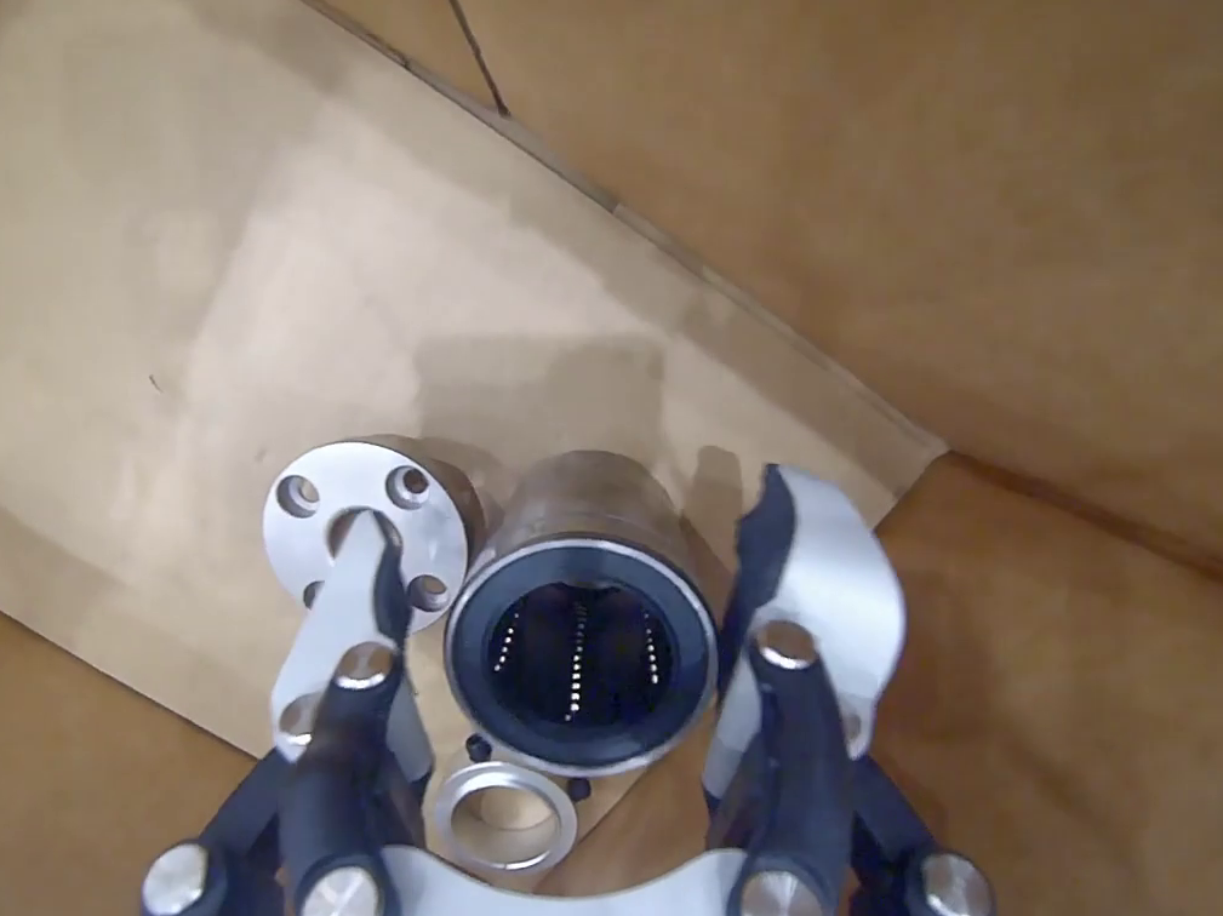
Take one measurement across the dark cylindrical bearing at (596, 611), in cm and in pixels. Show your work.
Physical size ≈ 4.5 cm
Edge pixels: (447, 661), (691, 580)
Apparent size = √((691 − 447)² + (661 − 580)²) = 257 px
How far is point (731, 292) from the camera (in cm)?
14.6
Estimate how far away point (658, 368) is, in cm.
15.4
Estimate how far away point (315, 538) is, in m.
0.150
